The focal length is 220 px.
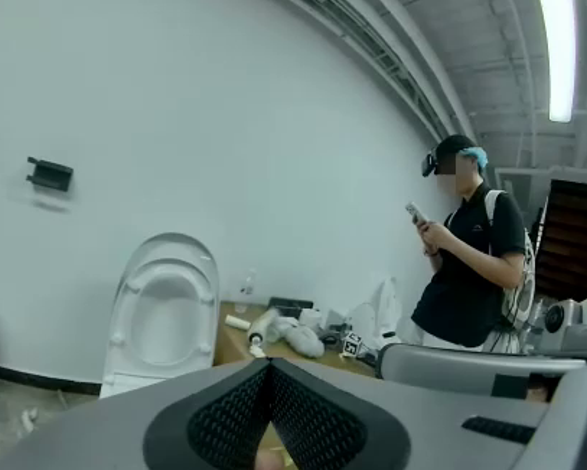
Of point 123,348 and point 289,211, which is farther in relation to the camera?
point 289,211

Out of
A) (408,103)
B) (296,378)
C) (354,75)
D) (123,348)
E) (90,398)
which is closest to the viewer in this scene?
(296,378)

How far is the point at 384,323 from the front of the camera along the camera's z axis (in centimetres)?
172.5

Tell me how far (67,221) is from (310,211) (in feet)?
4.001

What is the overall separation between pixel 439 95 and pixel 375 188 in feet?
3.195

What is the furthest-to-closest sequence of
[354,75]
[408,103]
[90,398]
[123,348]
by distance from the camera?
1. [408,103]
2. [354,75]
3. [90,398]
4. [123,348]

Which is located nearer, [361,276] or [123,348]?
[123,348]

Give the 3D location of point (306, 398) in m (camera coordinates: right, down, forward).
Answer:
(0.006, 0.063, 0.072)

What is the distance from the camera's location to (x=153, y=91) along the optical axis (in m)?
0.736

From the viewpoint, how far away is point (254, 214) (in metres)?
1.092

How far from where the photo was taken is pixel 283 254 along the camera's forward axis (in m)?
1.220

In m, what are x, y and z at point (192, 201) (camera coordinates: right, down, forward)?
(-0.450, -0.158, 0.907)

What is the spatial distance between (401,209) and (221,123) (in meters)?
1.683

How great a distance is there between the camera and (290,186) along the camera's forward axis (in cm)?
120.1

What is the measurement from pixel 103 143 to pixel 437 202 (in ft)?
10.213

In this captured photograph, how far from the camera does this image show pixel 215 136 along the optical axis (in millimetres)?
930

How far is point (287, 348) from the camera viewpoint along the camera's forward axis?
2.600 feet

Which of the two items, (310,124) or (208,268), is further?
(310,124)

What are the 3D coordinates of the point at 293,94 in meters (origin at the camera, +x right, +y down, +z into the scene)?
(0.014, -0.809, 1.143)

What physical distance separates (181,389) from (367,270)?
1.766m

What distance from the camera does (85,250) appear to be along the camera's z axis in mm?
654

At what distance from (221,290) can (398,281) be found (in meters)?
1.706

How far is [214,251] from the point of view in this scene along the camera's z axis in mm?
987
